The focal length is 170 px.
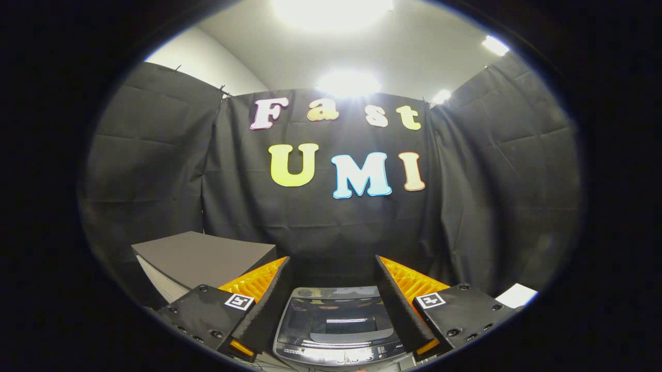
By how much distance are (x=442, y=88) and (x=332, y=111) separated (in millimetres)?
2441

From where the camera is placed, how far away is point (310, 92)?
3.680 ft

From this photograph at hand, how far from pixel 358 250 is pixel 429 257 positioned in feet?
1.708

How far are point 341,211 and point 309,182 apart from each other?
28.0 cm

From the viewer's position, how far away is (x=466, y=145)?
2.681ft

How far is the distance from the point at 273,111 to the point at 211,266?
120.6 centimetres

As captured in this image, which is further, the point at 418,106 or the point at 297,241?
the point at 418,106

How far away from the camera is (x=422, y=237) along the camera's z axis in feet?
3.303

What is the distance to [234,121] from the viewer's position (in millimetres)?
989

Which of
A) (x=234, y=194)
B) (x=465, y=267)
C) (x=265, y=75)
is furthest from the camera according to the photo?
(x=265, y=75)

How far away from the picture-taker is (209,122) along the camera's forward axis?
34.36 inches

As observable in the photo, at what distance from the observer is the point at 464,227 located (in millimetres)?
757

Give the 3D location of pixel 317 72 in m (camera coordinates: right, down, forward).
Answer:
(-0.274, -2.073, 1.881)

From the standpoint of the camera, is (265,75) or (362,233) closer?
(362,233)

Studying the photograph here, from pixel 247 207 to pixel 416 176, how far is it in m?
1.132

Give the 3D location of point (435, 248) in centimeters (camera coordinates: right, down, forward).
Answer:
(67.8, 43.3, 96.3)

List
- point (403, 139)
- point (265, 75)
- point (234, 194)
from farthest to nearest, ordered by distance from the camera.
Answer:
point (265, 75), point (403, 139), point (234, 194)

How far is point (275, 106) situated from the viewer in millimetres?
1067

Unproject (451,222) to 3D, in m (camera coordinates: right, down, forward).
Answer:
(0.684, 0.201, 0.821)

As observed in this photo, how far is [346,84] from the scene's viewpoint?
219.4 cm

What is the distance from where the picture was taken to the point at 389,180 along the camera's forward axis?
3.380 feet

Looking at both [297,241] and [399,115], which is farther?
[399,115]

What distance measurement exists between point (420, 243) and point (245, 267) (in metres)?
1.074
